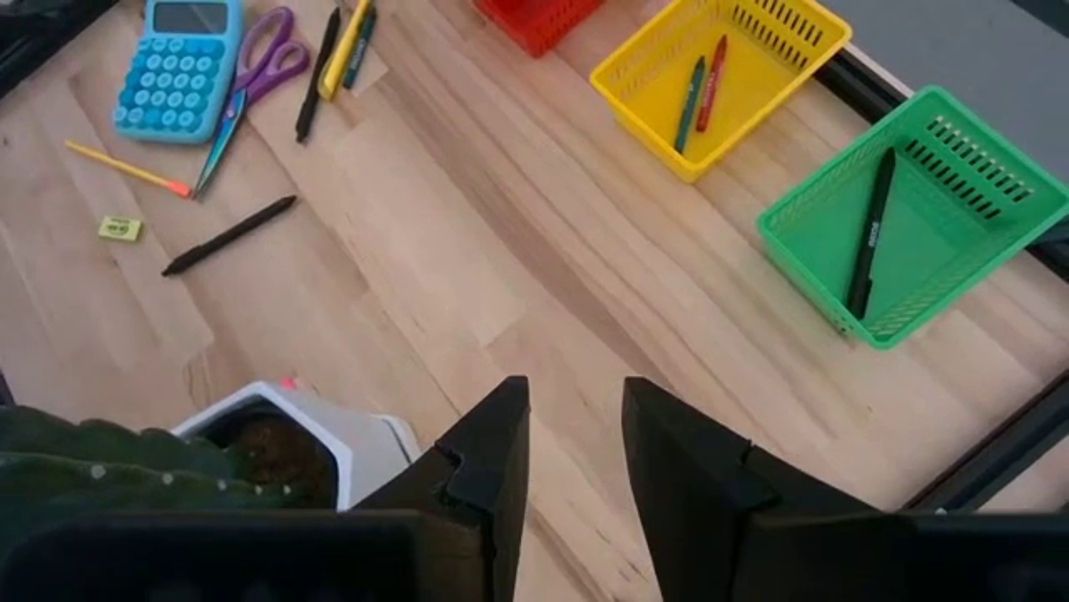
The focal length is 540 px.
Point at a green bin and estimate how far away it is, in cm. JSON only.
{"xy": [974, 199], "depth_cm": 37.6}
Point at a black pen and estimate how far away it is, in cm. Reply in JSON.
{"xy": [202, 251], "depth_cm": 49.4}
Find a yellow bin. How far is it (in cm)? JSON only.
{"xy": [785, 34], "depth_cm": 41.6}
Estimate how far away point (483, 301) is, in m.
0.439
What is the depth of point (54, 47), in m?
0.596
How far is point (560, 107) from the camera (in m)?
0.468
